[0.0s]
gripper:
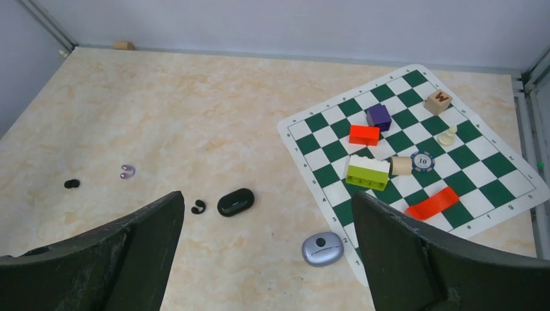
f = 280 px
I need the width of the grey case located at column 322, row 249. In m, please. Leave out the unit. 0.062
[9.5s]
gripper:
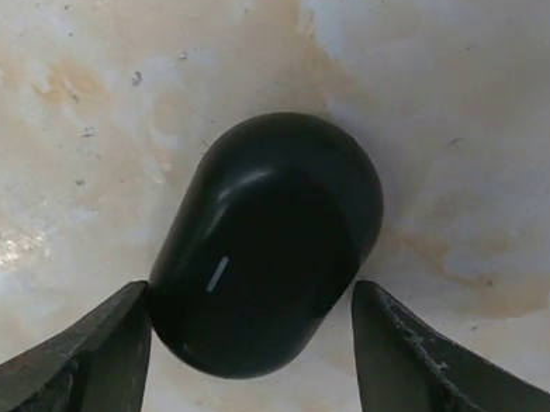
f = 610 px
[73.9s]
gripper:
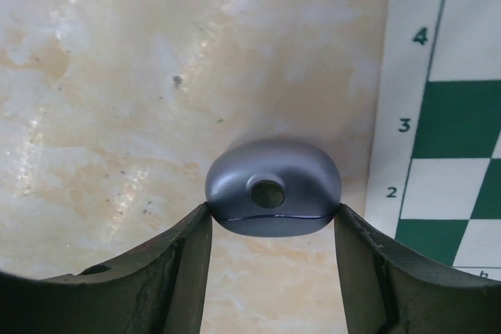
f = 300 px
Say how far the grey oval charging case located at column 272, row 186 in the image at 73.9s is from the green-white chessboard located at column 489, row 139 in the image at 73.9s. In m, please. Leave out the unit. 0.102
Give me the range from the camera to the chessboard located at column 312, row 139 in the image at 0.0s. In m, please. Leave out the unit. 0.542
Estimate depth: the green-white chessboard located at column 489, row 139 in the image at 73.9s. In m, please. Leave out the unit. 0.137
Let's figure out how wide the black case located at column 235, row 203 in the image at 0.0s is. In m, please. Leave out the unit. 0.037
